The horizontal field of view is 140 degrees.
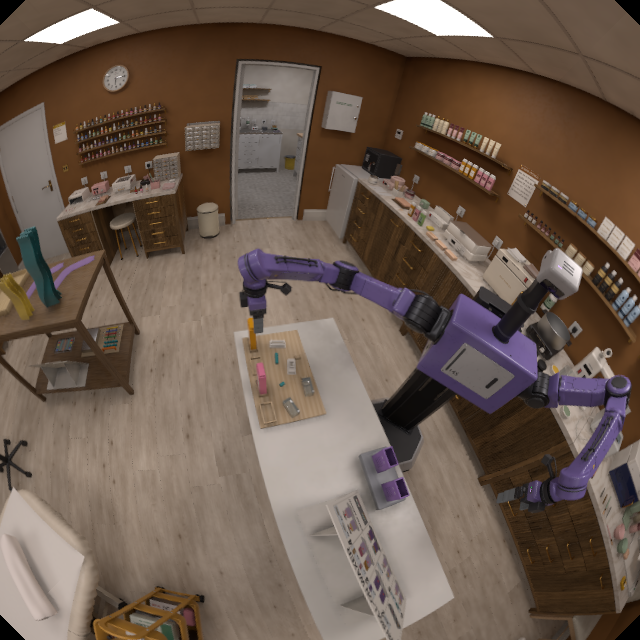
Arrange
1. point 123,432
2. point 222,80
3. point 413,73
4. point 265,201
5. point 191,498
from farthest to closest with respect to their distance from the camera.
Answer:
1. point 265,201
2. point 413,73
3. point 222,80
4. point 123,432
5. point 191,498

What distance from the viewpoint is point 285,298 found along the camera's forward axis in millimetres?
2338

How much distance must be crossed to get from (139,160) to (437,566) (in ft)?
12.284

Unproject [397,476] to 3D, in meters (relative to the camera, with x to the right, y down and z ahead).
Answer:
(0.237, 0.478, 0.679)

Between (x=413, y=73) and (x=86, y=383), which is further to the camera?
(x=413, y=73)

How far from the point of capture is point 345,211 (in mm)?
2843

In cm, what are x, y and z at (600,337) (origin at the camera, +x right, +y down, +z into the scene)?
(178.9, 11.2, 97.6)

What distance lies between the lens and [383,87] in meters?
2.168

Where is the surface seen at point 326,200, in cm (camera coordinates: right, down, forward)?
(8.7, -159.8, 325.8)

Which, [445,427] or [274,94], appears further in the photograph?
[274,94]

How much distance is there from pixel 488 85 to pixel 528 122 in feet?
1.785

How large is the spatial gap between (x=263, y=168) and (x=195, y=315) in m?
4.214

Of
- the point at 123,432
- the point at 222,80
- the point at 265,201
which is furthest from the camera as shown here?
the point at 265,201

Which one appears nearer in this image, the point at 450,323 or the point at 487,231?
the point at 450,323

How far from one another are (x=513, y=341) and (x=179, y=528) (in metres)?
1.821

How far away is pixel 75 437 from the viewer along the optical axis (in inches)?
44.54

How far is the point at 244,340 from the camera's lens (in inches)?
37.63

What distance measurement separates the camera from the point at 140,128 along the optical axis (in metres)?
1.748

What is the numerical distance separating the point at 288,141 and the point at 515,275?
17.446 ft

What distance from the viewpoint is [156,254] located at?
8.175 feet

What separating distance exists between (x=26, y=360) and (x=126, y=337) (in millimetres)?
1335

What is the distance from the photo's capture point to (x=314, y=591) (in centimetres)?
43.8

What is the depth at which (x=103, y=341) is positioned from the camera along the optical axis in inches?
60.19
